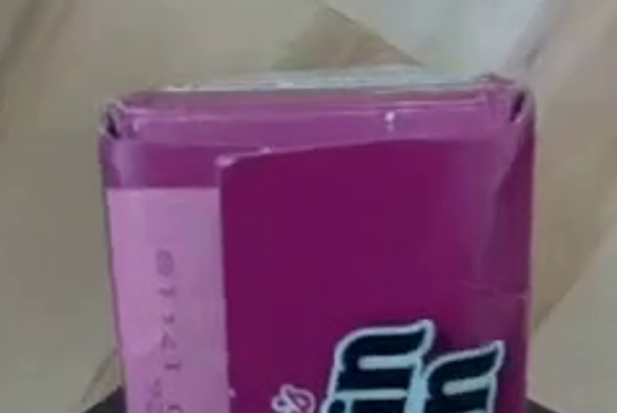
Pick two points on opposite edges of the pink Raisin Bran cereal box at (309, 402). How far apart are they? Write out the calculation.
Real size ≈ 3.9 cm
Opposite edges: (128, 402), (524, 402)
Apparent size = 524 − 128 = 396 px
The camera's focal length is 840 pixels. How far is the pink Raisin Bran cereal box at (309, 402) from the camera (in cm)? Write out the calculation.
Depth = focal length × real size / apparent size = 840 × 3.9 / 396 = 8.3 cm
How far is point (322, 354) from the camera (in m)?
0.08
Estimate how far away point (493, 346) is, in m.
0.08
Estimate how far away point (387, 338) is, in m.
0.08
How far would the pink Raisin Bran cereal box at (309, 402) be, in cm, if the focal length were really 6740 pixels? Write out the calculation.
Depth = focal length × real size / apparent size = 6740 × 3.9 / 396 = 66.4 cm
